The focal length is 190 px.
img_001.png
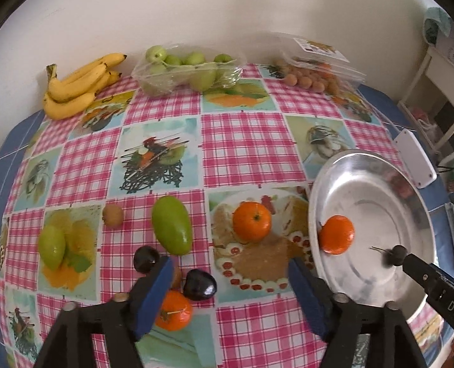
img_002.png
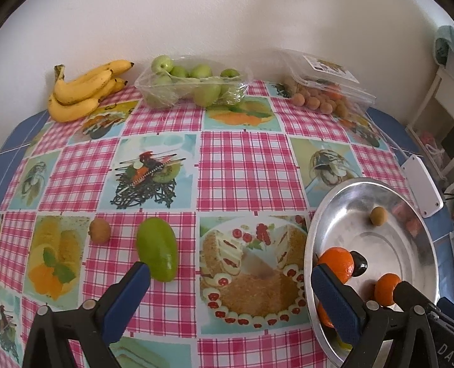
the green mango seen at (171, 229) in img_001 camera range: 16 cm
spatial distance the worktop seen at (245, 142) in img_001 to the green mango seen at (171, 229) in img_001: 14 cm
